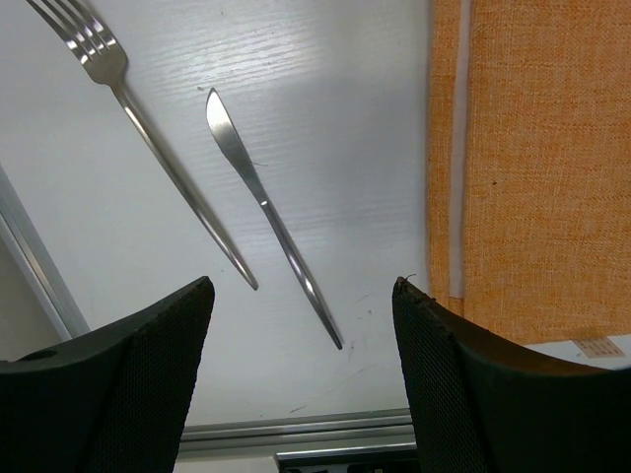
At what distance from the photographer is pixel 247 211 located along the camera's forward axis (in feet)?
0.879

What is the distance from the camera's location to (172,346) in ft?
0.362

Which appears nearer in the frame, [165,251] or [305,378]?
[165,251]

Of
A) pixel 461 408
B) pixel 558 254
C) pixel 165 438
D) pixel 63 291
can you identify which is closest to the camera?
pixel 461 408

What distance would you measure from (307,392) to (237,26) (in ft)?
0.959

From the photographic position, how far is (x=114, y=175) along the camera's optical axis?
10.19 inches

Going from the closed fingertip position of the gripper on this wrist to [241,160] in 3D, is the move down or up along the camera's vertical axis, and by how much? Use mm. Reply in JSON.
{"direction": "up", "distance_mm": 69}

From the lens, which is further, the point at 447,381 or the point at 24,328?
the point at 24,328

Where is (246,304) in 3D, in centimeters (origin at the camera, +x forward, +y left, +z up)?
(30.5, 5.4, -5.1)

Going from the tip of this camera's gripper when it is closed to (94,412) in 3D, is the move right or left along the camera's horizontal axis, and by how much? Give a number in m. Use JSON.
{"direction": "left", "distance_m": 0.036}

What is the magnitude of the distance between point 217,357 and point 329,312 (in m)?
0.108

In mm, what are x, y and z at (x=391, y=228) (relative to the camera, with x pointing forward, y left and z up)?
(270, -53, 8)

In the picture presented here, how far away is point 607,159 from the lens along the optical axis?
23.0 cm

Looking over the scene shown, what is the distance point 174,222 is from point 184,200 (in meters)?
0.019

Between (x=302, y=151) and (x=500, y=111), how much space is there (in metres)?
0.119

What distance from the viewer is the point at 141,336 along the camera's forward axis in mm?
92

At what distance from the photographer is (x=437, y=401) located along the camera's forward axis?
0.095m

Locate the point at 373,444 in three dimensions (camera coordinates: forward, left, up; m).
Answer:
(0.376, -0.056, -0.200)

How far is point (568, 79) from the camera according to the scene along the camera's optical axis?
212 millimetres

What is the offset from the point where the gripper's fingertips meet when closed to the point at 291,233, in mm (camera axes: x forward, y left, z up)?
(125, 11, 22)

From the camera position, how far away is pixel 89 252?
0.287 m

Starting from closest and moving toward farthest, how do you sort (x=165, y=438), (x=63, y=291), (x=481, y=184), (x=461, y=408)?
(x=461, y=408) < (x=165, y=438) < (x=481, y=184) < (x=63, y=291)

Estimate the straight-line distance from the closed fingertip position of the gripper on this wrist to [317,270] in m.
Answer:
0.139

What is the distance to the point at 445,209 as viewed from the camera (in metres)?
0.254

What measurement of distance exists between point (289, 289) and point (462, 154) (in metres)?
0.155

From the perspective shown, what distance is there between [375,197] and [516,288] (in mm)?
118
